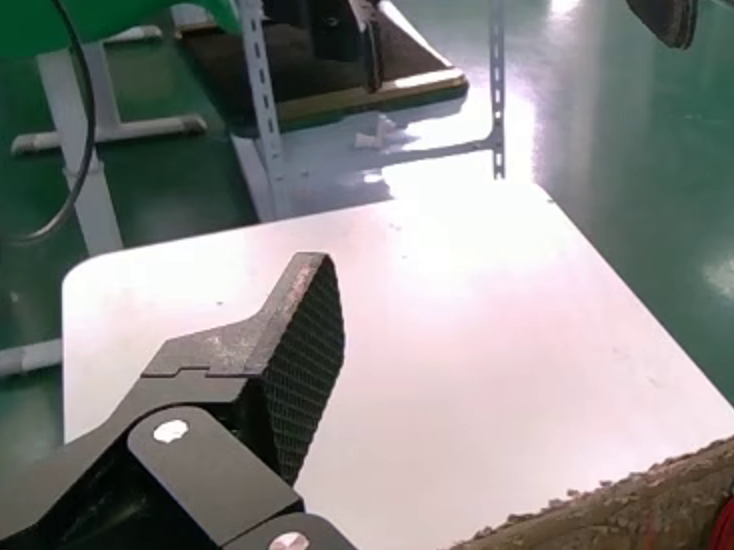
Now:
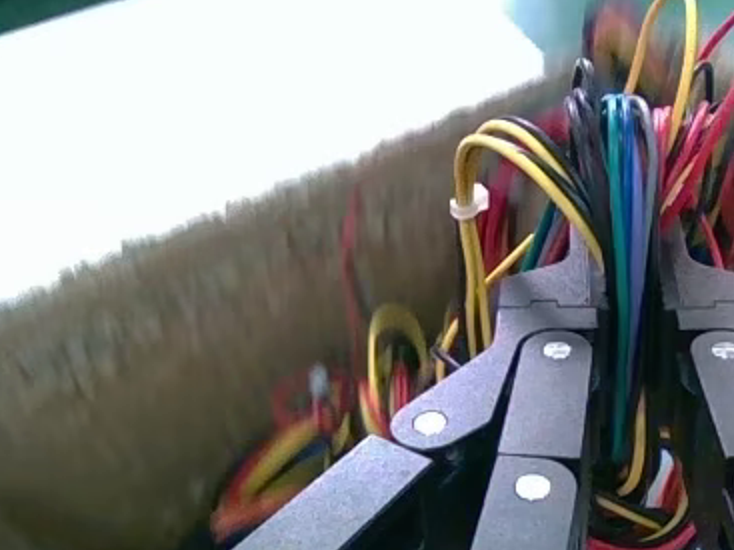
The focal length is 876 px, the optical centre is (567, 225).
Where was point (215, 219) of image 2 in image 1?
[567, 505]
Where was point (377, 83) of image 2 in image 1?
[527, 323]
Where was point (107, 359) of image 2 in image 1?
out of view
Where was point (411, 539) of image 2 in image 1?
on the gripper
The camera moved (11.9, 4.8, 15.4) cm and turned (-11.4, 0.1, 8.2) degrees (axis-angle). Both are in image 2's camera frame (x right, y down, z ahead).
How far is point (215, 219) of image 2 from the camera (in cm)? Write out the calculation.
Match in image 1: (567, 505)
Lens distortion: small
Without the rotation = (567, 505) rotated by (11.4, -0.1, -8.2) degrees = (592, 320)
Parallax in x = 592 - 215 = 377 px
Pixels from centre = 592 - 567 = 25 px
Depth = (focal length * move right - pixels from centre * move ahead) / parallax = (876 * 11.9 - 25 * 15.4) / 377 = (10424.4 - 385) / 377 = 10039.4 / 377 = 26.6 cm
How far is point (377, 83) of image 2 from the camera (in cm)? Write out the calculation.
Match in image 1: (527, 323)
Lens distortion: small
Without the rotation = (527, 323) rotated by (11.4, -0.1, -8.2) degrees = (527, 154)
Parallax in x = 527 - 377 = 150 px
Pixels from centre = 527 - 567 = -40 px
Depth = (focal length * move right - pixels from centre * move ahead) / parallax = (876 * 11.9 - (-40) * 15.4) / 150 = (10424.4 - (-616)) / 150 = 11040.4 / 150 = 73.6 cm
